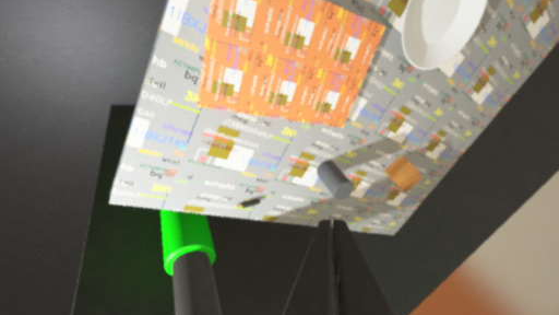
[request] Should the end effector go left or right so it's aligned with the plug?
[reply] left
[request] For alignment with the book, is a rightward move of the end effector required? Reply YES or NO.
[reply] NO
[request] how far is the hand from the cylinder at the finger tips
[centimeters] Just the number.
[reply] 36.8
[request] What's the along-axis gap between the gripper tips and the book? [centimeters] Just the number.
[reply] 29.8
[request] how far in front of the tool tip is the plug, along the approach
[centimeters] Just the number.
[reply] 22.6
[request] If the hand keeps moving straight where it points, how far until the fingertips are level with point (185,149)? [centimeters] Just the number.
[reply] 22.5
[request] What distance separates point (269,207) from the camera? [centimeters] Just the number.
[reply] 55.7
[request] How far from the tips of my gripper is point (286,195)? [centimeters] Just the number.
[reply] 42.1
